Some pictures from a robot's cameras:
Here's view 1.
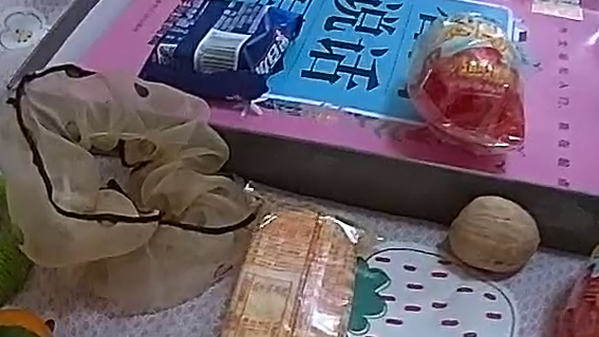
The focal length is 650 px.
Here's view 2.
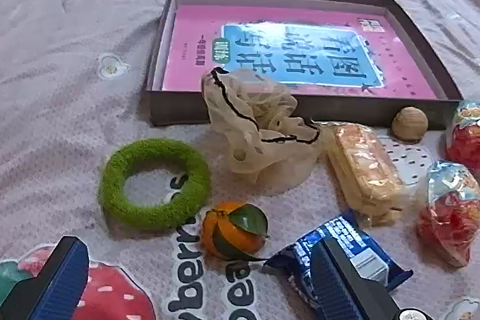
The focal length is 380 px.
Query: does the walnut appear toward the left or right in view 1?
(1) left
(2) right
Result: (2)
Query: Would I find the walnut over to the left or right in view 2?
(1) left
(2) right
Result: (2)
